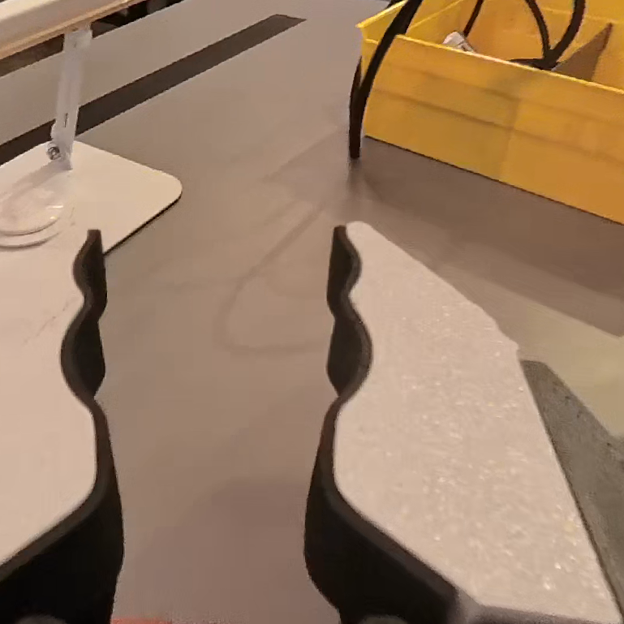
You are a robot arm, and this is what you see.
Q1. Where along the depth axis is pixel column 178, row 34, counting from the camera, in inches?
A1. 31.5 inches

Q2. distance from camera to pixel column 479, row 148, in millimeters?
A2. 558 millimeters

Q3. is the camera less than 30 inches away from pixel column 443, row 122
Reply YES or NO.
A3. YES

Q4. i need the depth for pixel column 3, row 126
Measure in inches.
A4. 24.2 inches

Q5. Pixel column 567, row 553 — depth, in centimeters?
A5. 7.2 centimeters

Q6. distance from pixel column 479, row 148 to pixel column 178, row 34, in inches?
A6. 17.7 inches

